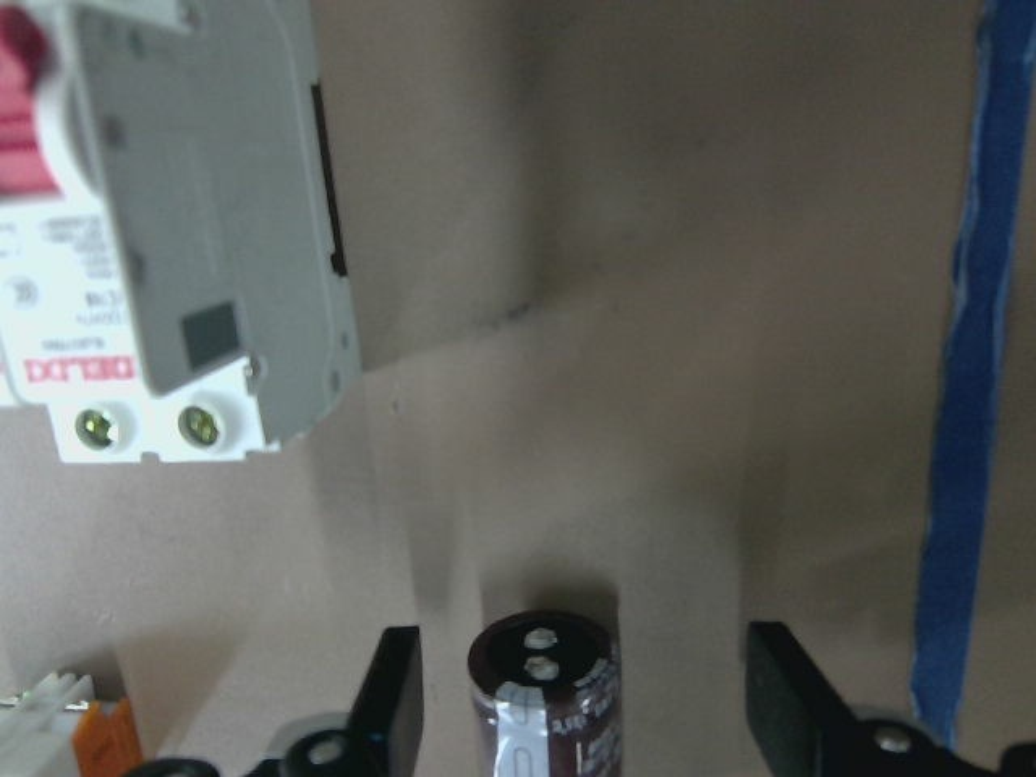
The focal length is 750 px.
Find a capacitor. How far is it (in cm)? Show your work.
Position in the image: (546, 701)
Endpoints: (473, 693), (620, 693)
Size in the image = 620 - 473 = 147 px
Physical size ≈ 2.9 cm
Depth = focal length × physical size / size in the image = 750 × 2.9 / 147 = 14.8 cm
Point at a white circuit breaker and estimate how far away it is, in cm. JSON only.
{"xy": [180, 227], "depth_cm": 9.5}
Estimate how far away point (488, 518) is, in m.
0.160
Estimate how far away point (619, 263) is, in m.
0.141
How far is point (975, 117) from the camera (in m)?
0.126
